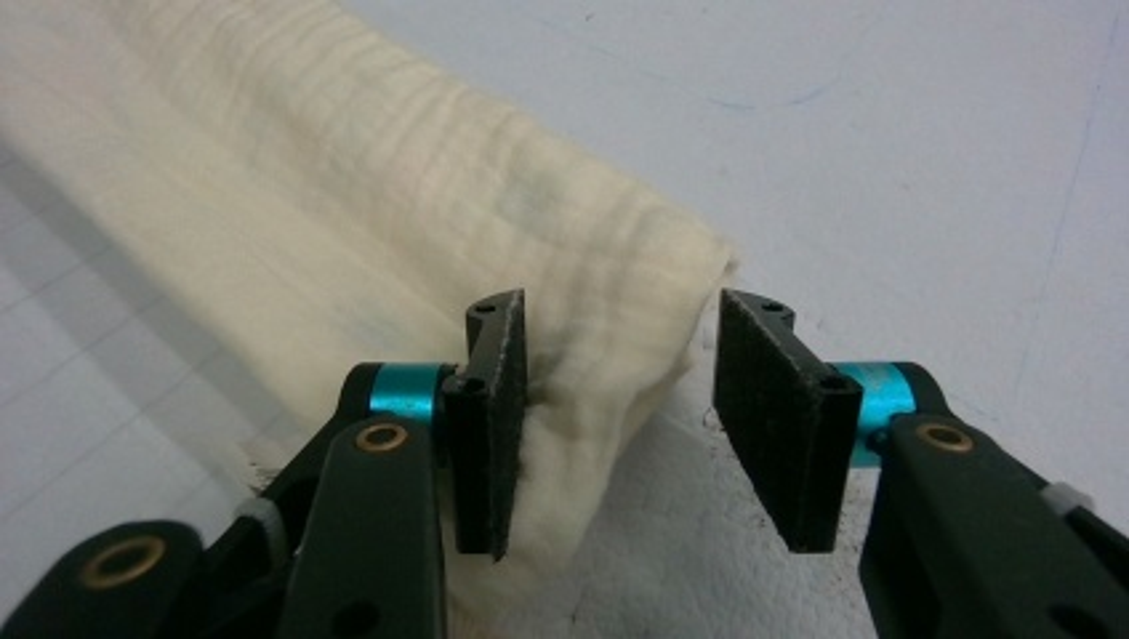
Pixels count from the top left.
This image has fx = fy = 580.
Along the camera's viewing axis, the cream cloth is 13.0 cm out.
